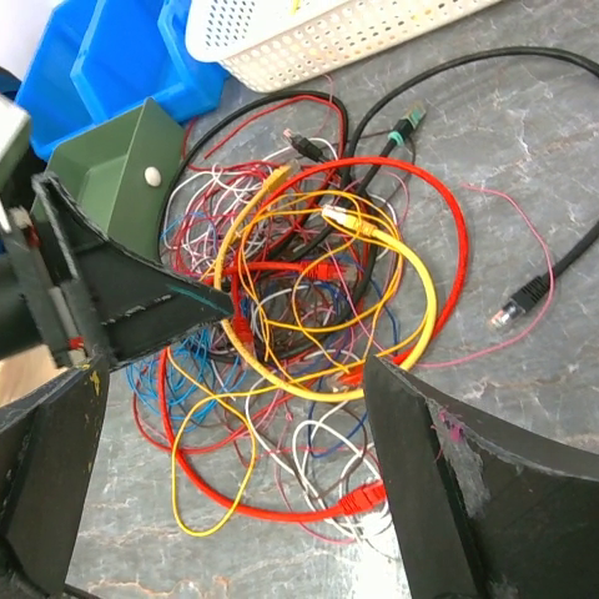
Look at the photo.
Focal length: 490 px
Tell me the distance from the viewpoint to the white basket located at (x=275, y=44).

The depth of the white basket located at (x=275, y=44) is 440 millimeters.

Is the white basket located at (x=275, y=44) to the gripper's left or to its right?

Relative to the end effector, the white basket located at (x=275, y=44) falls on the right.

